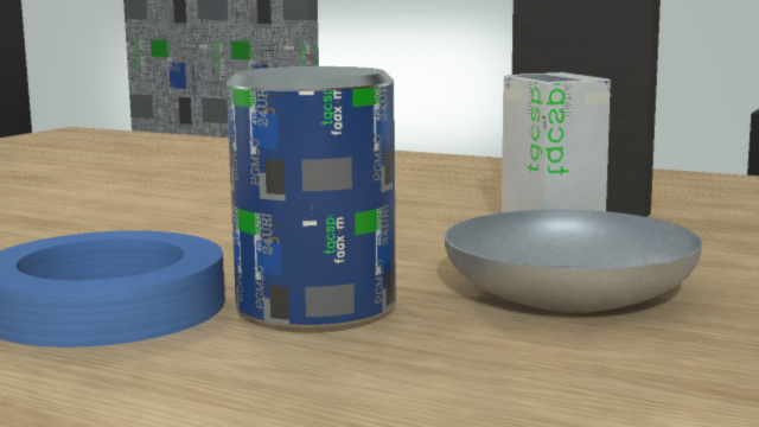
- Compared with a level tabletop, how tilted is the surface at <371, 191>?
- 90°.
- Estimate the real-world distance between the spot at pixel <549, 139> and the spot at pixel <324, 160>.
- 166 mm.
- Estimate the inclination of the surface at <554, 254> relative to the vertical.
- 59°.
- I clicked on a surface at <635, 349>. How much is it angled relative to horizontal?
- 0°.
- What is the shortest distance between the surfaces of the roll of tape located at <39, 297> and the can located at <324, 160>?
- 7 mm.
